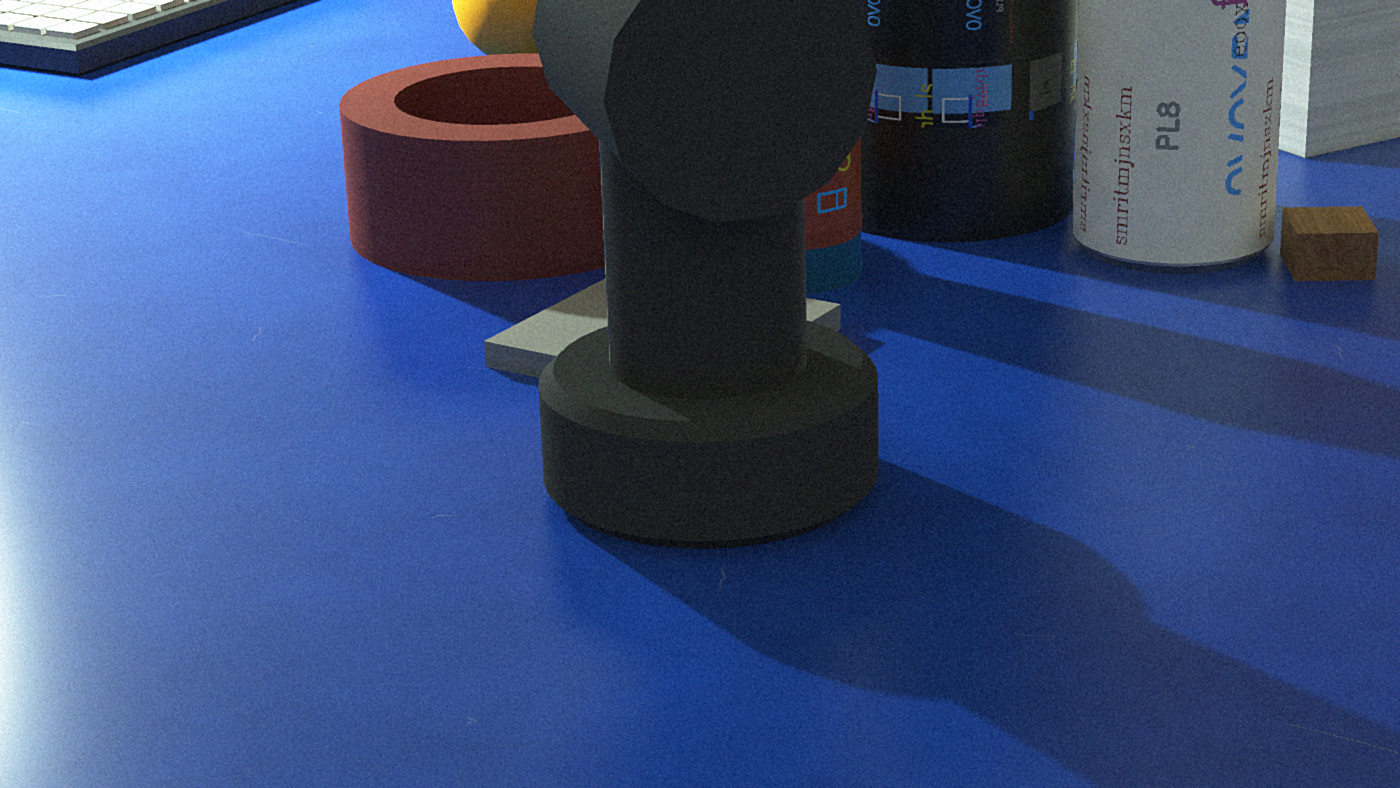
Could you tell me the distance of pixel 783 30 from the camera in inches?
24.52

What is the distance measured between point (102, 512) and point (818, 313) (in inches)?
8.98

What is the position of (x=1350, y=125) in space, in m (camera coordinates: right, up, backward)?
(0.241, 0.099, -0.968)

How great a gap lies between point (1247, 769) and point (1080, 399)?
212 mm

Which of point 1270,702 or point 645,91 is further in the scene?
point 645,91

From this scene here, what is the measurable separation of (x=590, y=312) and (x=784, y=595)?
192 mm

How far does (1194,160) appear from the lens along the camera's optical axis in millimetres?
830

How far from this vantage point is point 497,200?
851 mm

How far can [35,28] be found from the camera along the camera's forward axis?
1.143 m

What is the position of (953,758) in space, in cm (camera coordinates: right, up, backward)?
(5.4, -7.8, -56.1)

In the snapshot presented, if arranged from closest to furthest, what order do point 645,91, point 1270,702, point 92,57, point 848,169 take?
point 1270,702, point 645,91, point 848,169, point 92,57

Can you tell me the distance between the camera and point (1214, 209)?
837 mm

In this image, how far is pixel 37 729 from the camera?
585 millimetres

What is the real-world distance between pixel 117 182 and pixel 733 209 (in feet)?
1.357

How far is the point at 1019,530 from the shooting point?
0.668 meters

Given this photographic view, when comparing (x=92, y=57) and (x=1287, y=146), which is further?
(x=92, y=57)

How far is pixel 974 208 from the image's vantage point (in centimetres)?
88.1

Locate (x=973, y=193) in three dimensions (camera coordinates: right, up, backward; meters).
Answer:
(0.092, 0.067, -0.879)

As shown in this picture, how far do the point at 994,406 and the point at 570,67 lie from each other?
0.577 ft

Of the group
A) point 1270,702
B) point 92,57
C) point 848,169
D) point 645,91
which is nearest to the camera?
point 1270,702

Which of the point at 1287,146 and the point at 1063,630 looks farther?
the point at 1287,146

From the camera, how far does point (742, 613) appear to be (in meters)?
0.629

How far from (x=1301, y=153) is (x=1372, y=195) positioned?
49 millimetres
